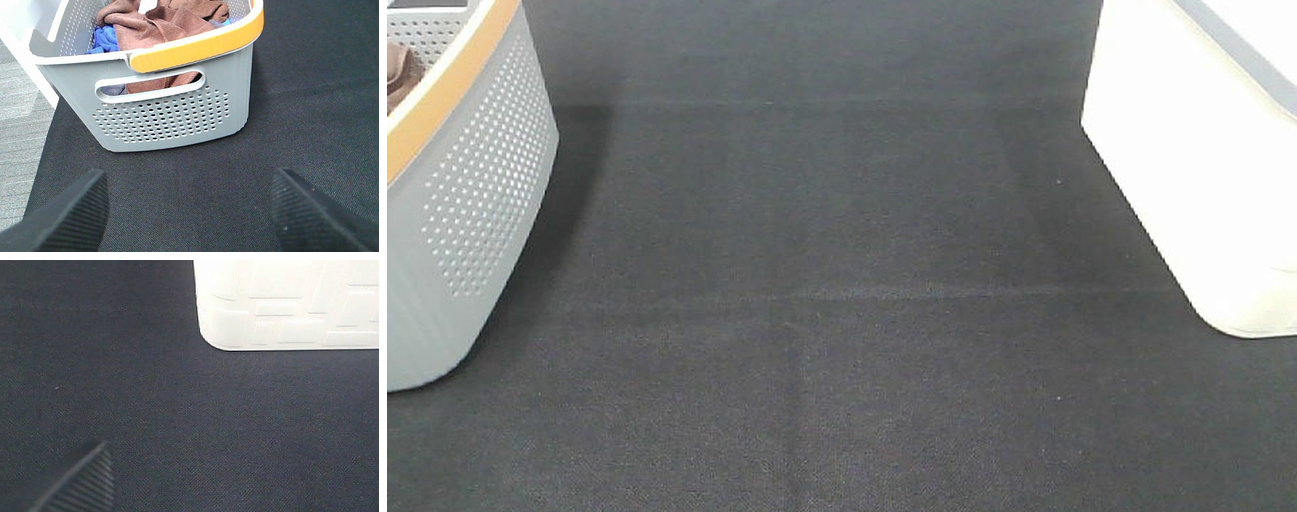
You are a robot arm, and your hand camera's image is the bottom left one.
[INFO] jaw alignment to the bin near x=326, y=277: Right: 2.5 inches / up: 0.2 inches.
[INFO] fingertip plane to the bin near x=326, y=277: 10.2 inches.
